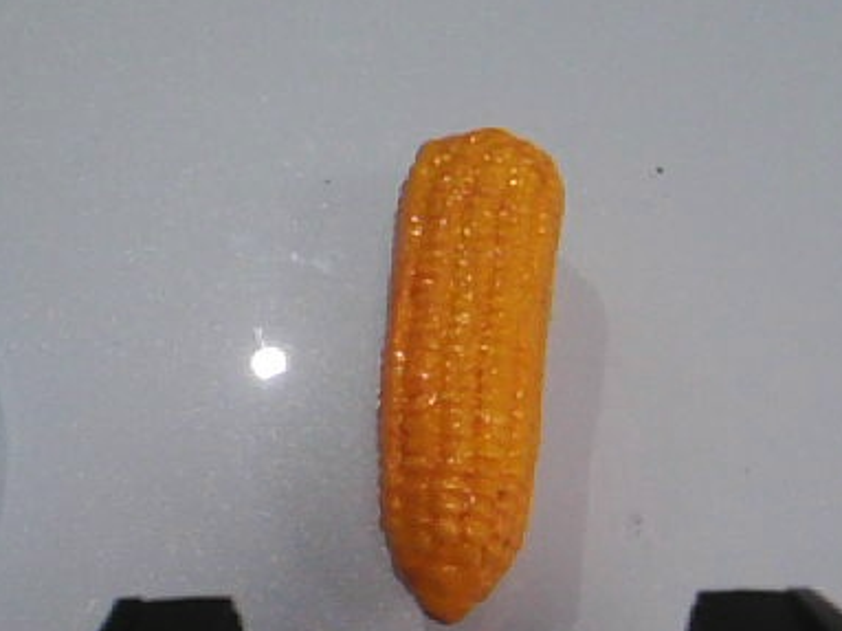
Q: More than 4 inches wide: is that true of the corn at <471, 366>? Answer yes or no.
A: no
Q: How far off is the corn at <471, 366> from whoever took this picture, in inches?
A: 10.4 inches
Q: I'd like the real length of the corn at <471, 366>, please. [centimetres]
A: 13.4 centimetres
